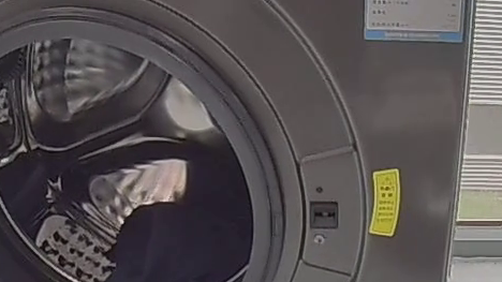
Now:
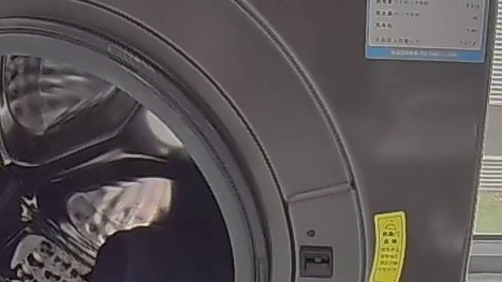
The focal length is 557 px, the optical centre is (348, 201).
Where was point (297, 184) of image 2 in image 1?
[307, 148]
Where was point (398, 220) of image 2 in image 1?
[393, 177]
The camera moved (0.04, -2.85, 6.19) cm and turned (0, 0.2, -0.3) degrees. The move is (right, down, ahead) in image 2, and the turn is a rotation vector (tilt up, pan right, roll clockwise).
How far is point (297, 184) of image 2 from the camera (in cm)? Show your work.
Same point in image 1: (307, 148)
Lens distortion: small
Without the rotation = (307, 148) rotated by (0, -0.2, 0.3) degrees = (305, 148)
Parallax in y = 148 − 184 = -36 px
Pixels from centre = 148 − 201 = -53 px
Depth = (focal length × move down − pixels from centre × move ahead) ÷ parallax = (557 × (-2.85) − (-53) × 6.19) ÷ (-36) = (-1587.45 − (-328.07)) ÷ (-36) = -1259.38 ÷ (-36) = 35.0 cm
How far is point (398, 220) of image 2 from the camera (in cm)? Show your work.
Same point in image 1: (393, 177)
Lens distortion: small
Without the rotation = (393, 177) rotated by (0, -0.2, 0.3) degrees = (391, 177)
Parallax in y = 177 − 220 = -43 px
Pixels from centre = 177 − 201 = -24 px
Depth = (focal length × move down − pixels from centre × move ahead) ÷ parallax = (557 × (-2.85) − (-24) × 6.19) ÷ (-43) = (-1587.45 − (-148.56)) ÷ (-43) = -1438.89 ÷ (-43) = 33.5 cm
